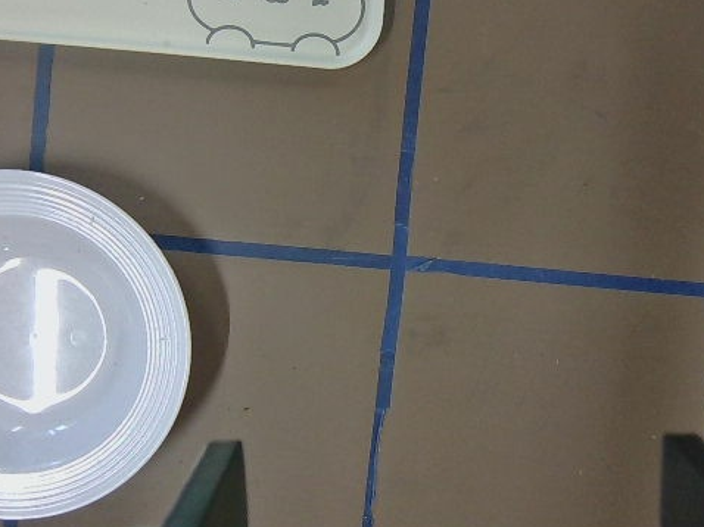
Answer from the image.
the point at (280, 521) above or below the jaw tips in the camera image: below
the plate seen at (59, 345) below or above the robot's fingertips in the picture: above
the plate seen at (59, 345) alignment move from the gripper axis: 9.4 in to the left and 2.7 in down
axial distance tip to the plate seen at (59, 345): 11.5 in
